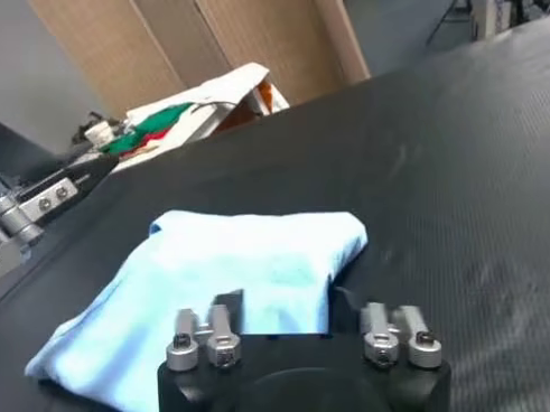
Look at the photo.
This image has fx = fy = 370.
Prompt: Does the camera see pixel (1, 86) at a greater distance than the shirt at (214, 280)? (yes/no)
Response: yes

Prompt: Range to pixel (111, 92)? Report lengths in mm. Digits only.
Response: 2216

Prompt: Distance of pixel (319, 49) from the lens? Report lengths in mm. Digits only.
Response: 1871

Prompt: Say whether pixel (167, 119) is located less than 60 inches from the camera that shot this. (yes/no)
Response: yes

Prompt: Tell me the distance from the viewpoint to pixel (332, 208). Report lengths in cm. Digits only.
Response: 34.8

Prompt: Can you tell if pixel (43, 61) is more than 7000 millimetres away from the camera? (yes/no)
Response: no

